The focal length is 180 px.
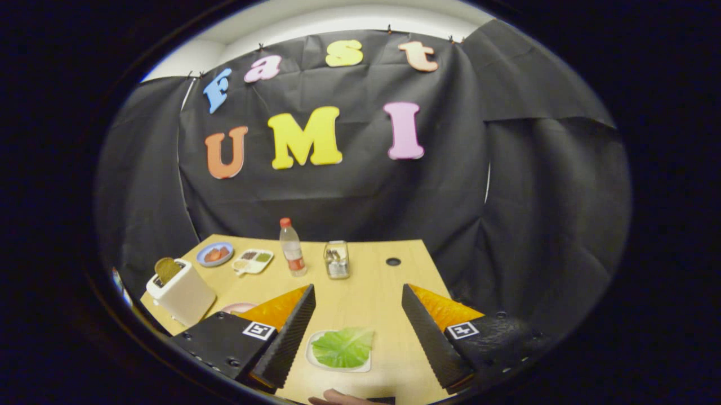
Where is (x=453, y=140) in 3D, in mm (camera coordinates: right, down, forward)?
(406, -346, 722)

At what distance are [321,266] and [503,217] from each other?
2.627 feet

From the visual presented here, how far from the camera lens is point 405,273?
1.811 ft

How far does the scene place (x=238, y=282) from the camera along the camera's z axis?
0.463m

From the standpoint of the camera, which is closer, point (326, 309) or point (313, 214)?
point (326, 309)

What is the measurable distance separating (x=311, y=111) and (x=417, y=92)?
0.496 metres

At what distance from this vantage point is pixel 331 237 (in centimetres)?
89.3

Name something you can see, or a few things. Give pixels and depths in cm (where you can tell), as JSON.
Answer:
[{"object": "red cap", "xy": [285, 223], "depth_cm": 48.0}, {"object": "glass jar", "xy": [337, 260]}, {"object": "blue plate", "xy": [214, 254]}, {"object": "small divided dish", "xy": [253, 261], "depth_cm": 57.5}, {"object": "green leaf", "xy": [343, 347]}, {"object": "pink plate", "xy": [237, 307], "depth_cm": 32.2}]

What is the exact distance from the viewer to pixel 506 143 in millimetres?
557

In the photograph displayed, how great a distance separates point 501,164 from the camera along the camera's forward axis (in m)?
0.623

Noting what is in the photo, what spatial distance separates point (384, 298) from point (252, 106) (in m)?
1.112

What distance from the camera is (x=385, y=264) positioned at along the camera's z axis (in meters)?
0.607

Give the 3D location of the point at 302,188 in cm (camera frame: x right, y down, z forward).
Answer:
(-29.9, -9.3, 82.4)

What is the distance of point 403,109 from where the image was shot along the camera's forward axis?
0.688 meters

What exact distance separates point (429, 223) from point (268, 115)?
40.26 inches

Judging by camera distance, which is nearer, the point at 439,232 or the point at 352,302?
the point at 352,302

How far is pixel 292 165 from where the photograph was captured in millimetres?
788

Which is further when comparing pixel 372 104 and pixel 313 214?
pixel 313 214
